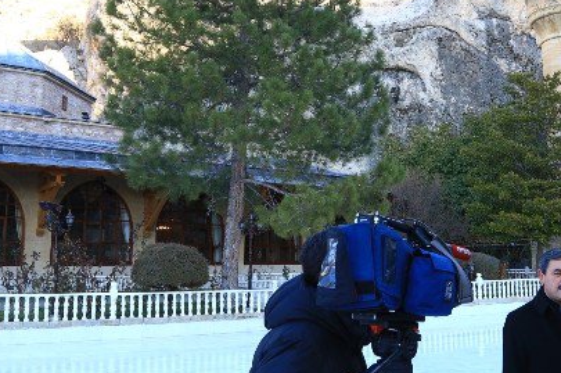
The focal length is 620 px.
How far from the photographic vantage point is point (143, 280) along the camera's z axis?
13.7 metres

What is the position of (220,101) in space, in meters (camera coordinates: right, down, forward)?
(-1.31, -1.88, 13.89)

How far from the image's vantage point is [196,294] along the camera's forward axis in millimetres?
12885

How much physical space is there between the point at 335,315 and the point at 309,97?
10953 millimetres

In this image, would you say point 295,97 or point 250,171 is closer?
point 295,97

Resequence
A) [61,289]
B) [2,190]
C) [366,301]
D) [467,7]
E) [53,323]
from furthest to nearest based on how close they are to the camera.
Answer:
[467,7], [2,190], [61,289], [53,323], [366,301]

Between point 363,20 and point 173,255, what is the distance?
2682 cm

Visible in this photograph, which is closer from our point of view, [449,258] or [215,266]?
[449,258]

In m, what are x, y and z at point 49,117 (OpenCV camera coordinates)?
(-6.89, -2.09, 19.24)

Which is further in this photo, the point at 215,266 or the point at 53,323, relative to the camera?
the point at 215,266

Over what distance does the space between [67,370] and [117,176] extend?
1010 cm

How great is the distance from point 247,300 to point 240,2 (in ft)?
21.7

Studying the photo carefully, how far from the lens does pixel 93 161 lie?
55.5 ft

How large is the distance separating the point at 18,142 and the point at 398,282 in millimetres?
17099

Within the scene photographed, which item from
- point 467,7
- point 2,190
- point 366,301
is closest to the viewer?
point 366,301

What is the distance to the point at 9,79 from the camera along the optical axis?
21221 mm

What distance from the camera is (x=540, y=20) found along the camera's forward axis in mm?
25138

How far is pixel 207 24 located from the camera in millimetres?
14988

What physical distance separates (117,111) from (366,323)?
13.8 metres

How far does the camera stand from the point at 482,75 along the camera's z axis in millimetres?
33790

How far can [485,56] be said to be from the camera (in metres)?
34.3

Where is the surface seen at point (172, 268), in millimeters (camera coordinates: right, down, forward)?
(-2289, 1739, 13666)

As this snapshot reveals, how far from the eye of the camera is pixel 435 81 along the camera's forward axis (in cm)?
3271
